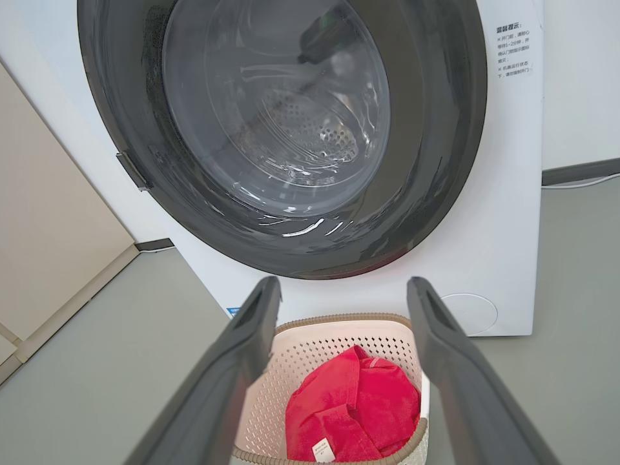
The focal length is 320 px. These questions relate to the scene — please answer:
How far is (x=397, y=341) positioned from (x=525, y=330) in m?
0.235

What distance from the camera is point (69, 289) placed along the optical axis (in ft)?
4.539

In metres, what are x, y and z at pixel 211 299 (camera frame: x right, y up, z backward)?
(-0.330, -0.229, -1.087)

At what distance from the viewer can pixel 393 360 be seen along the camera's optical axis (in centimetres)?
55.5

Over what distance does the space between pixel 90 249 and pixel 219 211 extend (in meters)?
1.278

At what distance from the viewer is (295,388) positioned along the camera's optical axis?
62.2cm

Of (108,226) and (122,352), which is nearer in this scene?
(122,352)

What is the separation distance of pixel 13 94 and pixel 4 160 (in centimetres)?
26.0

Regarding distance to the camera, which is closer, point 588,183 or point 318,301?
point 318,301

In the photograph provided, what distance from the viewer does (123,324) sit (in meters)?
1.168

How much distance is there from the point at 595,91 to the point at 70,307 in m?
1.971

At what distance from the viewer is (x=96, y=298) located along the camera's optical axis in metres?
1.449

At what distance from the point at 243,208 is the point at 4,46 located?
136.2 centimetres

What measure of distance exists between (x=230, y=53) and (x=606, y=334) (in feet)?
2.396

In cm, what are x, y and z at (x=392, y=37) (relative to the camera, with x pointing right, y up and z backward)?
(7.9, 18.8, -31.0)

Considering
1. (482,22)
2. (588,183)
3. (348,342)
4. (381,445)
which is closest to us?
(482,22)

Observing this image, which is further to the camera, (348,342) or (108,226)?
(108,226)

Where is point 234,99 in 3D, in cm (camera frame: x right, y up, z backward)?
(-10.5, 18.5, -46.8)

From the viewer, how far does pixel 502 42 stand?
0.305 metres

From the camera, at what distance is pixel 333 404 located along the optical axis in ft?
1.590

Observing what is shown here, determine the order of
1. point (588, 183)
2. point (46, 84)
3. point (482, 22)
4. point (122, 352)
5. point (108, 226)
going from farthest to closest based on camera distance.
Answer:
point (108, 226)
point (46, 84)
point (122, 352)
point (588, 183)
point (482, 22)

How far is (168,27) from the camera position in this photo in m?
0.400

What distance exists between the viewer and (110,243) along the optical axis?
1.594 metres
